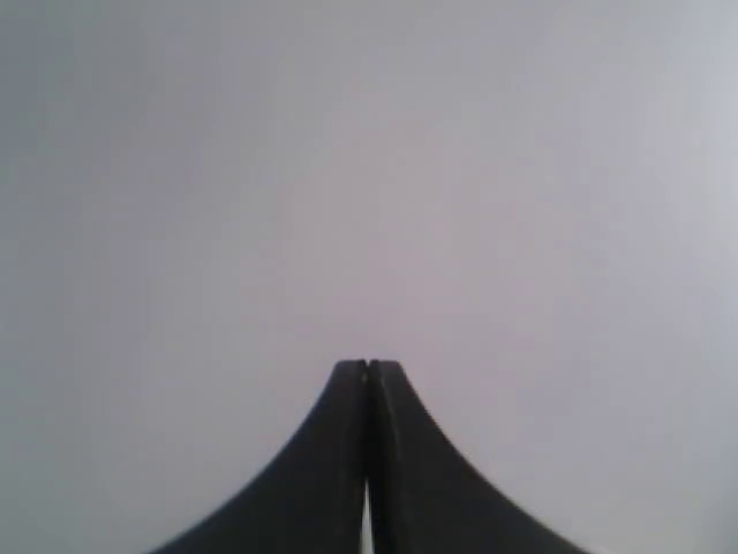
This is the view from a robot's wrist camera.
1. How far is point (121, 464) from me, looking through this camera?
Depth: 17.9 inches.
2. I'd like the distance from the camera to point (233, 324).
Somewhere near 18.3 inches.
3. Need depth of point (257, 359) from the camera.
Approximately 18.5 inches.
